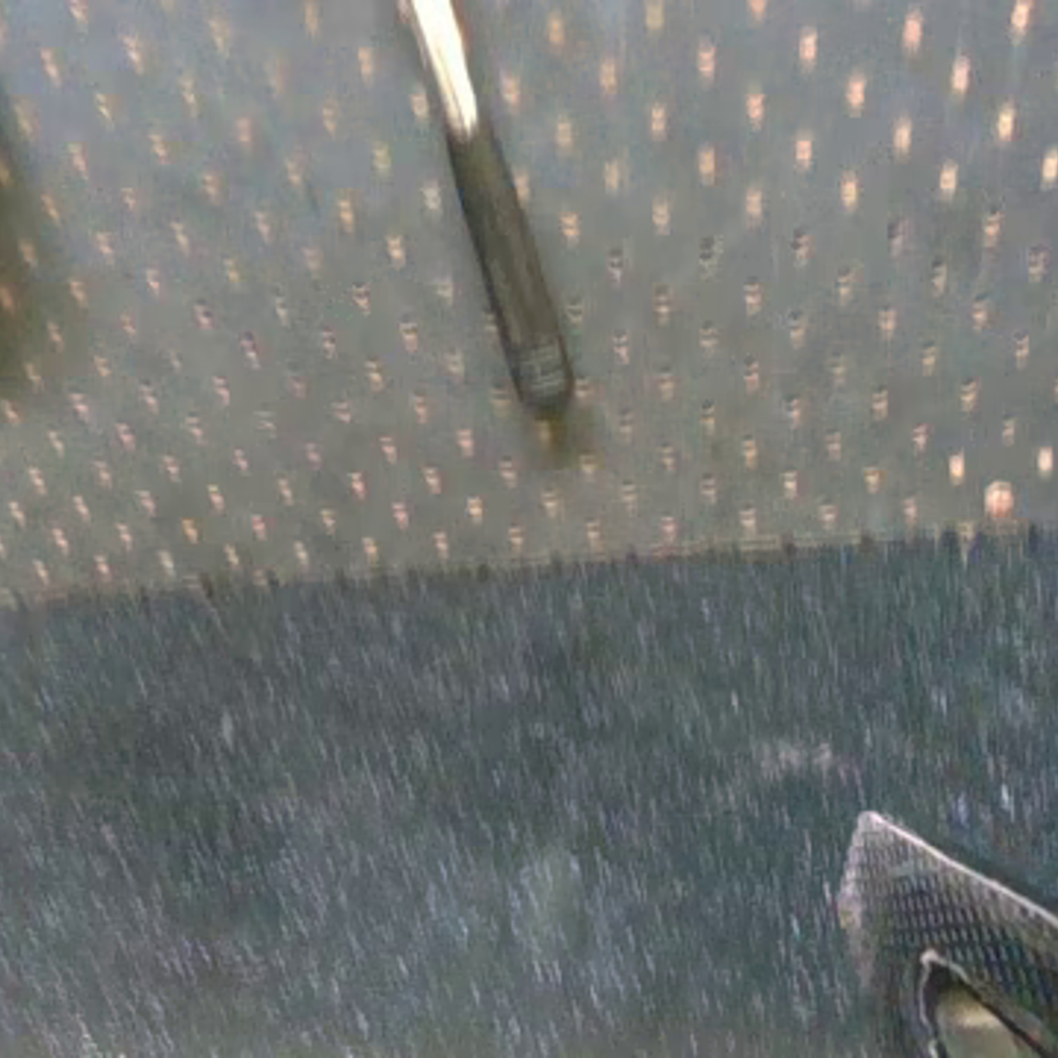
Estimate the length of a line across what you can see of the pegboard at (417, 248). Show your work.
Actual span ≈ 16.5 cm
Endpoints: (416, 57), (419, 565)
Apparent span = √((419 - 416)² + (565 - 57)²) = 508 px
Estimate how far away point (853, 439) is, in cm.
30.4
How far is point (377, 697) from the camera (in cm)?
30.4
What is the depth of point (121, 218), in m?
0.294
